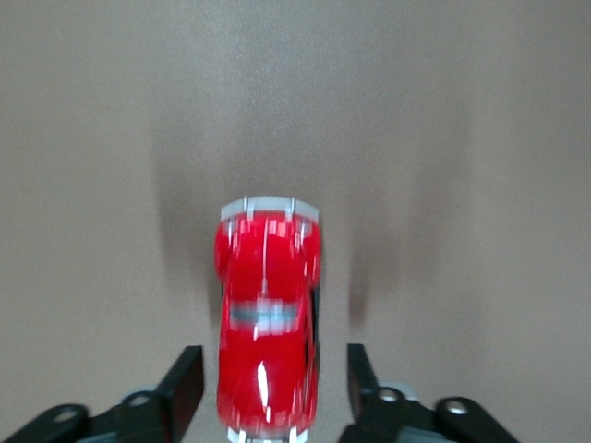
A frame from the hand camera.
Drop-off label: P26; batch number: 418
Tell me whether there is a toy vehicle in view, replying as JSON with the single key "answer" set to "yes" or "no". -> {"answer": "yes"}
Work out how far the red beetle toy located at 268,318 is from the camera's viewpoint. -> Maybe 13.4 cm.
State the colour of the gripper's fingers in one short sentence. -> The gripper's fingers are black.
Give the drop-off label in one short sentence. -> The drop-off label is P26.
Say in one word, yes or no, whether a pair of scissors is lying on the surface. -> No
